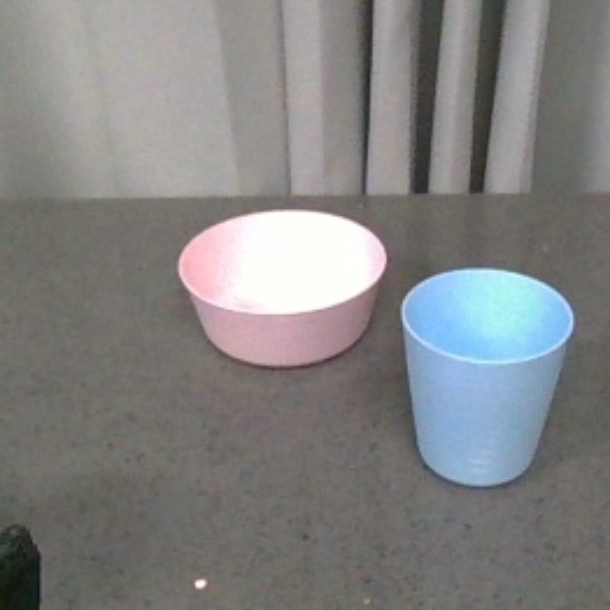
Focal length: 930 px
How wide does the cup near (485,329) measure (millimeters)? Just the number.
=> 65
How far is the cup near (485,329) from me, looking through this camera (millimeters)? Just the number.
=> 456
What's the biggest dimension of the cup near (485,329) (millimeters)? Just the number.
=> 104
